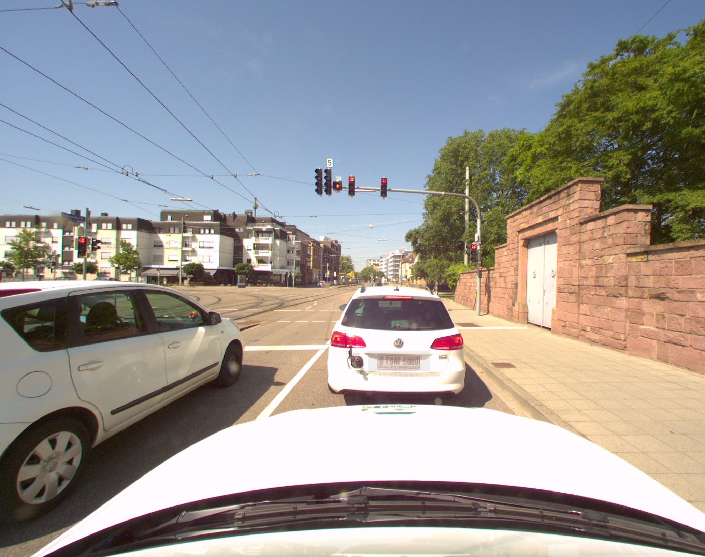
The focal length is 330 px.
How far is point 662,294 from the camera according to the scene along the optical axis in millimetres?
5063

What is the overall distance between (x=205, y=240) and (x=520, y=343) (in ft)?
229

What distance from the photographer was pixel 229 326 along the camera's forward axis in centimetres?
501

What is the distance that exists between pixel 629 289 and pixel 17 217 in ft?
302

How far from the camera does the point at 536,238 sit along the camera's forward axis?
33.9 ft

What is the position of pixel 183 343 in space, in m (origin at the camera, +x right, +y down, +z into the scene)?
(-1.86, 0.71, 3.88)

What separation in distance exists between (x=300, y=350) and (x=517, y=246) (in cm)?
844

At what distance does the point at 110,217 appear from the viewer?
66.2 m

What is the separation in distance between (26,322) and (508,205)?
23992mm

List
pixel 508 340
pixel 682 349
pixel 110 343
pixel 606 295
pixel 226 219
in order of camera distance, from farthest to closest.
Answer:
pixel 226 219 → pixel 508 340 → pixel 606 295 → pixel 682 349 → pixel 110 343

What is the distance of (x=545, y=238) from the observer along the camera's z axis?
971 cm

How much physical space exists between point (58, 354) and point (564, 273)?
9.29 m

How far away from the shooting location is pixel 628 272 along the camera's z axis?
19.2 ft

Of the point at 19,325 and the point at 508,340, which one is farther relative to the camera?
the point at 508,340

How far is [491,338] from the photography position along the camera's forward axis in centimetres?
788

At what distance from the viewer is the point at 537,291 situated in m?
10.1

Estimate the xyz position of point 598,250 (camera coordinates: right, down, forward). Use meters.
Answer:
(5.36, -0.61, 6.70)

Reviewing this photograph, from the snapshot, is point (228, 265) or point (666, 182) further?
point (228, 265)

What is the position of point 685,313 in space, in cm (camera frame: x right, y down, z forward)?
(518, 54, 465)

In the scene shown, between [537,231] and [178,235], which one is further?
[178,235]

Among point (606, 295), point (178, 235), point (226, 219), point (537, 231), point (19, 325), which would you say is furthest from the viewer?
point (226, 219)

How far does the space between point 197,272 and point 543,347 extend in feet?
214

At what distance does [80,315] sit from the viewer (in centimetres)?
286
